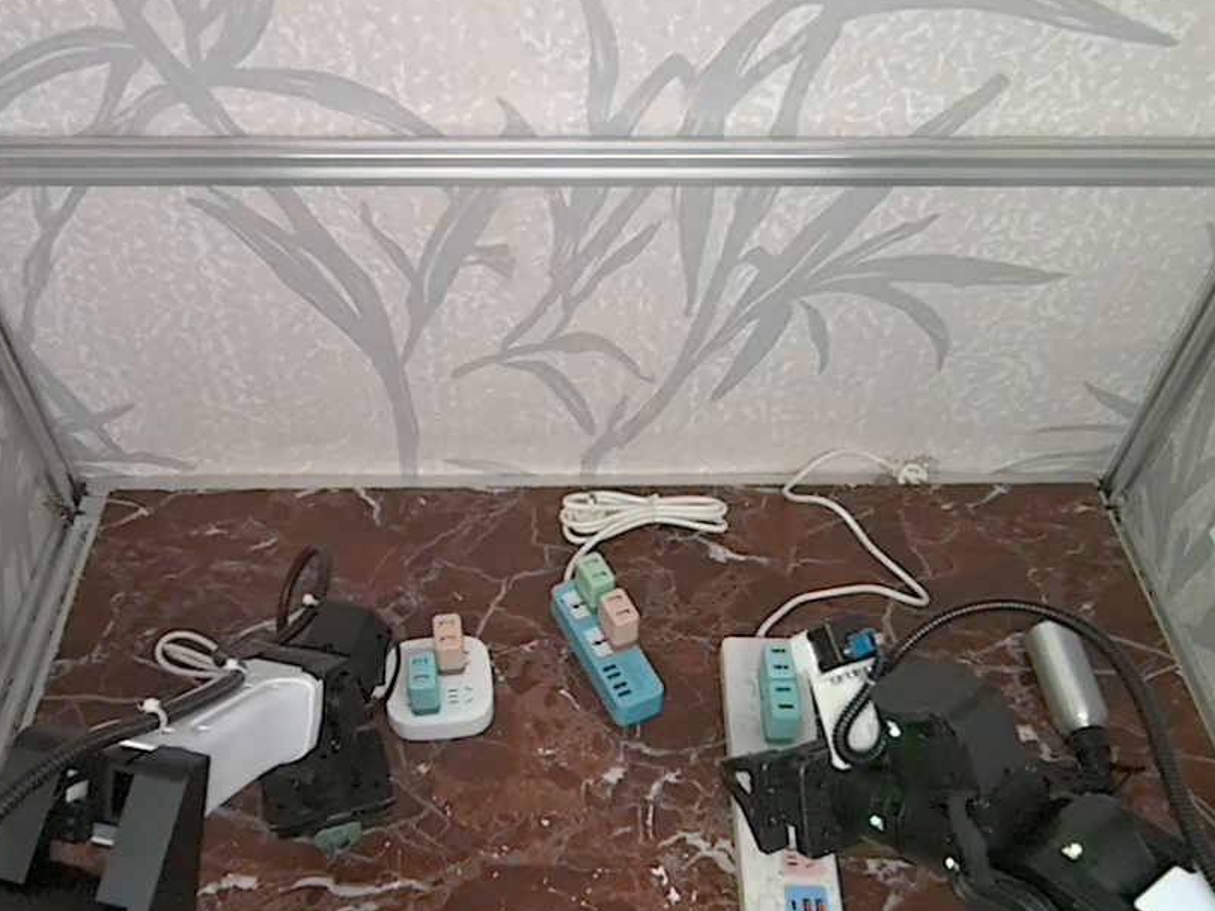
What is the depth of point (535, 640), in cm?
111.8
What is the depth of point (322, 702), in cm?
72.7
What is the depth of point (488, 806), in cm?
99.5
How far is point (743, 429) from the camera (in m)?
1.249
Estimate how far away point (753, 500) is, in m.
1.239
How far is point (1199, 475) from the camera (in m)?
1.166
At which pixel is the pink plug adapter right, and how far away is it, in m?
(619, 616), 1.038 m
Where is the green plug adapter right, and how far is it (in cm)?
(595, 578), 107.0 cm
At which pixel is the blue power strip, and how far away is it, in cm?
(621, 681), 104.8 cm
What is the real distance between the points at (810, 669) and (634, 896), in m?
0.322
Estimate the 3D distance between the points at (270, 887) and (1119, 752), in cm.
77.9
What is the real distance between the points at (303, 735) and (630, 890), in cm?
36.7
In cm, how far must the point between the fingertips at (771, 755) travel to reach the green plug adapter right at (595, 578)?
31.7
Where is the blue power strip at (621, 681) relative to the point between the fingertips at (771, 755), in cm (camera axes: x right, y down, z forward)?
-9.3, -3.2, 24.3
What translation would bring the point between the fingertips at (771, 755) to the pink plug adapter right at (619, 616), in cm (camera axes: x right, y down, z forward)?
-9.5, -9.4, 23.3
